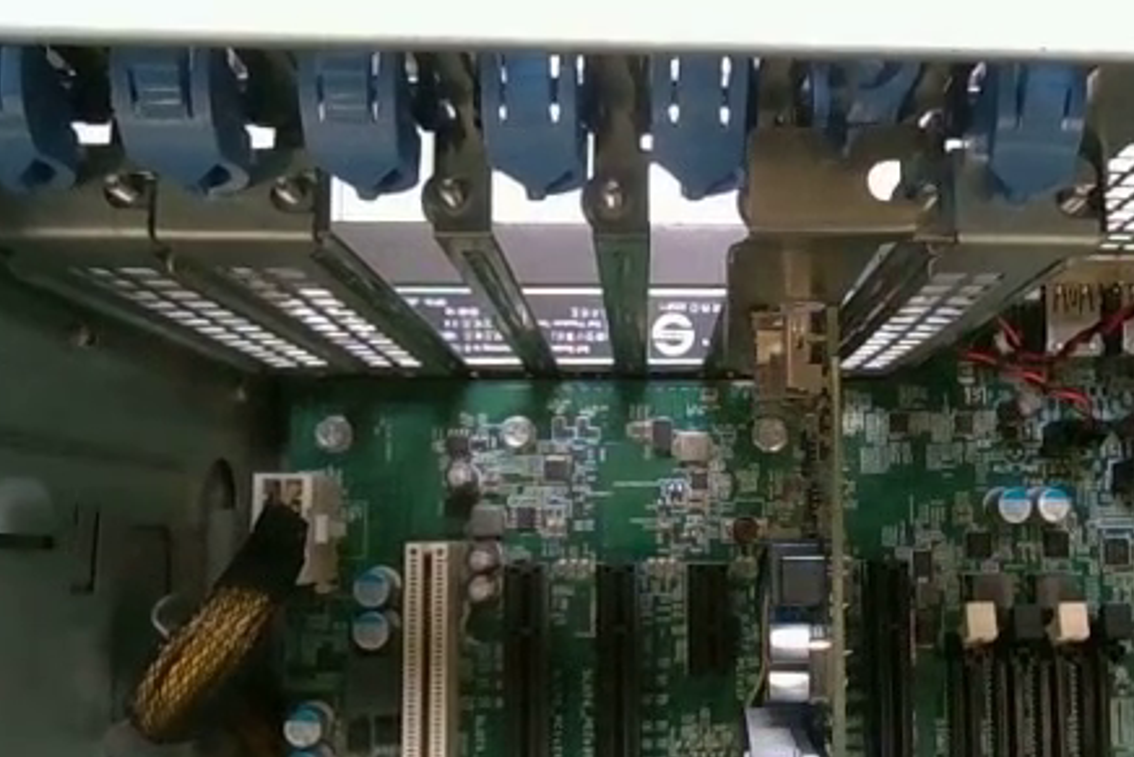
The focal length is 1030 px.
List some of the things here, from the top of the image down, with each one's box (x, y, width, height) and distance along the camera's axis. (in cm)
1. blue plastic latch: [109, 47, 143, 148]; 11.6 cm
2. blue plastic latch: [299, 52, 122, 146]; 11.9 cm
3. blue plastic latch: [479, 52, 106, 148]; 11.9 cm
4. blue plastic latch: [650, 55, 102, 145]; 11.9 cm
5. blue plastic latch: [970, 65, 117, 138]; 12.2 cm
6. black memory slot: [687, 562, 52, 114]; 23.4 cm

